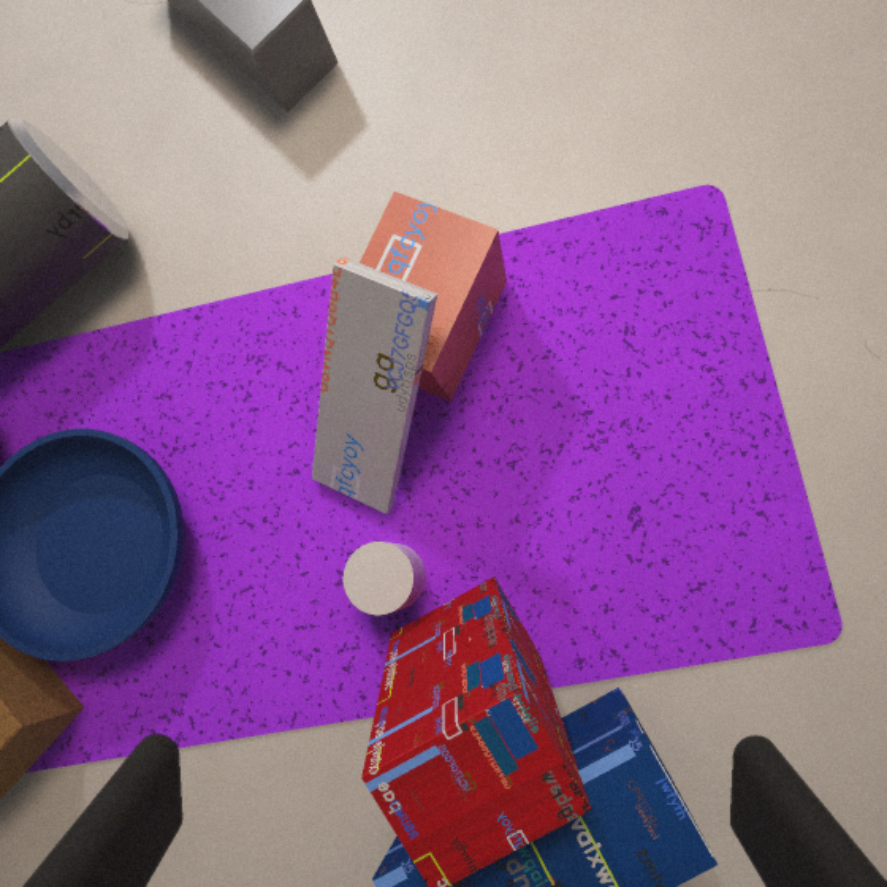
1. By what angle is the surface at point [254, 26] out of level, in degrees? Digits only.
0
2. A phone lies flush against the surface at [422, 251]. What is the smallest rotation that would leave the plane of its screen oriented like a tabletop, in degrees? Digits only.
0
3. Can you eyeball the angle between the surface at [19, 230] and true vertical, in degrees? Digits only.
44
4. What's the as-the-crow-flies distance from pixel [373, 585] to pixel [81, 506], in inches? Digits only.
6.7
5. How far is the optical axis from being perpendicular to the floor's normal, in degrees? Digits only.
77
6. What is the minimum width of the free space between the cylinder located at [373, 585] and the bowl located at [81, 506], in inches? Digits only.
3.3
